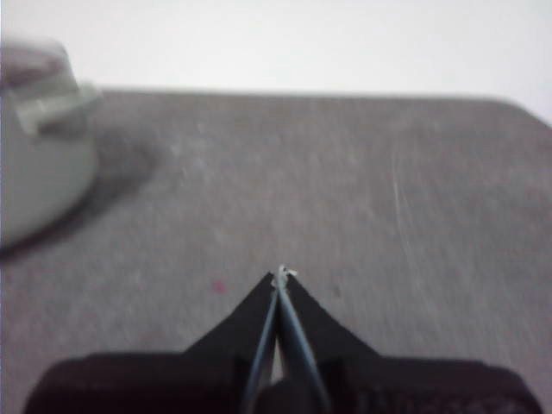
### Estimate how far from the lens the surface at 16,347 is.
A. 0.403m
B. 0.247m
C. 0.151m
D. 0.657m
B

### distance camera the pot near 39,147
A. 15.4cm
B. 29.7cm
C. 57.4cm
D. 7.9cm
B

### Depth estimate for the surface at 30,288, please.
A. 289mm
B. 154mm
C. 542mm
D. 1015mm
A

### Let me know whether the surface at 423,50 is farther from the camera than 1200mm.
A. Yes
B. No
B

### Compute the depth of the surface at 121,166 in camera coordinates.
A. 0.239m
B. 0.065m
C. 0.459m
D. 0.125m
C

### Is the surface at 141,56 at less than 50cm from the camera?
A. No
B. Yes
A

